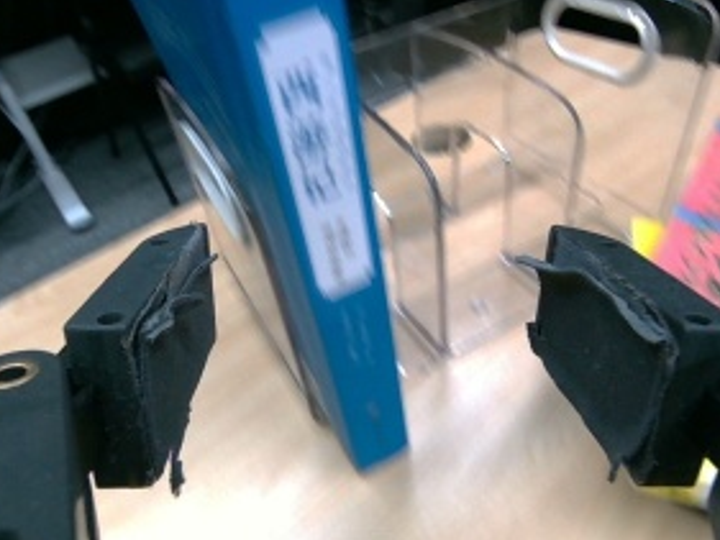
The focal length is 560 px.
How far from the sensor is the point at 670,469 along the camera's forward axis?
0.266 feet

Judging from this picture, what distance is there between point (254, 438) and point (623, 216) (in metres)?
0.270

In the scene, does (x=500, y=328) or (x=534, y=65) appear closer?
(x=500, y=328)

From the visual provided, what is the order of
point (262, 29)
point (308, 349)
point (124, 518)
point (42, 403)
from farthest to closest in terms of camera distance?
point (124, 518), point (308, 349), point (262, 29), point (42, 403)

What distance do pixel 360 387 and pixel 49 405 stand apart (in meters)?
0.166

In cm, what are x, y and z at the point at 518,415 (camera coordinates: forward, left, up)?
(28.0, -7.9, -7.3)

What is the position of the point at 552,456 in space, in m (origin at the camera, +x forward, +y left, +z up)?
(0.262, -0.090, -0.088)

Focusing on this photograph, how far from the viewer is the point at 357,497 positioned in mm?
257

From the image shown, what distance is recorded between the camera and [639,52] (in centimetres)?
31.9

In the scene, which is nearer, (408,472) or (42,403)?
(42,403)

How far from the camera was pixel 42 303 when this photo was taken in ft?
1.232

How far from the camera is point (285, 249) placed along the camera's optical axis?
17.4 centimetres

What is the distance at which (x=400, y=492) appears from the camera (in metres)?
0.257

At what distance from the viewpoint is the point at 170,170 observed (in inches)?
68.47

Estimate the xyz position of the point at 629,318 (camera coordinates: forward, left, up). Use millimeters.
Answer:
(81, -39, -7)

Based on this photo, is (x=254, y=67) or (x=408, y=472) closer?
(x=254, y=67)

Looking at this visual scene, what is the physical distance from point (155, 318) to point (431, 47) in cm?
31.5

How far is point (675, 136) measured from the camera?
31.0 cm

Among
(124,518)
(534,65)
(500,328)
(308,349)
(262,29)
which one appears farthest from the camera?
(534,65)

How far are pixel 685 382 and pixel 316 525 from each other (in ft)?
0.691

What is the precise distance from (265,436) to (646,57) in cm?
28.3

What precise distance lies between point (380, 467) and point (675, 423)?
0.206m

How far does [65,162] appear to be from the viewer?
1.876 m
